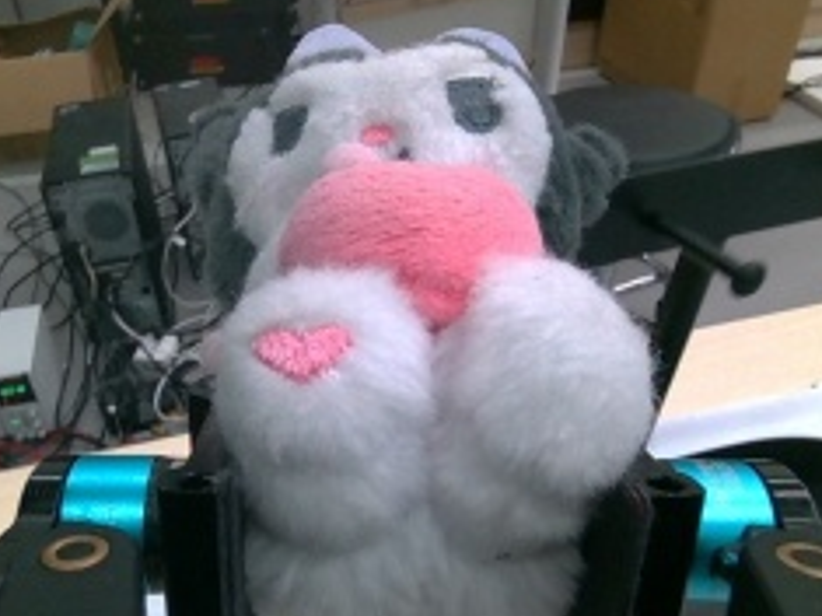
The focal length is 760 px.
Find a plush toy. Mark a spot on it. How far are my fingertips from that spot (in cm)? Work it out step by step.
Where the fingertips would meet: at (387, 442), depth ≈ 11.4 cm
Plush toy: at (431, 362), depth ≈ 8.0 cm
Ahead = object depth - fingertip depth = 8.0 - 11.4 = -3.4 cm
Right of the fingertips ≈ 0.2 cm
Down from the fingertips ≈ -1.1 cm
Straight-line distance = sqrt(ahead^2 + right^2 + down^2) = sqrt((-3.4)^2 + 0.2^2 + (-1.1)^2) = 3.6 cm
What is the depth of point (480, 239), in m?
0.084
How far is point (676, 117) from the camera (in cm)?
112.9
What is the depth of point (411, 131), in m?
0.094
